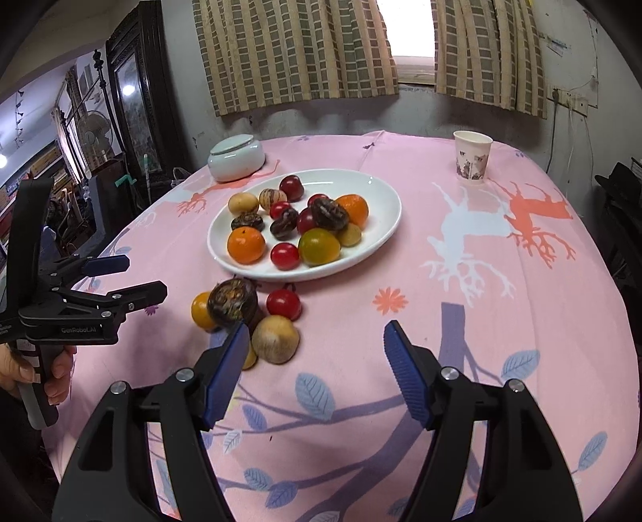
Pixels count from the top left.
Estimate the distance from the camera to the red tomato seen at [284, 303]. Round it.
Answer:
9 in
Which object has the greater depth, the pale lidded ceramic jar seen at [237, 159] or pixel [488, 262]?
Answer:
the pale lidded ceramic jar seen at [237, 159]
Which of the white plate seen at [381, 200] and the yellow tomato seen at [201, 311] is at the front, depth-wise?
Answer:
the yellow tomato
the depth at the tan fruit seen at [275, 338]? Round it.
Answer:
7 in
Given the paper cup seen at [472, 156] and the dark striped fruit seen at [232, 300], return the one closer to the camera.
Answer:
the dark striped fruit
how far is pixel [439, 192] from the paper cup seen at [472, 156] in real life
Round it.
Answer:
4 in
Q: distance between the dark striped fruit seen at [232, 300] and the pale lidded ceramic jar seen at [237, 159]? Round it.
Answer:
16 in
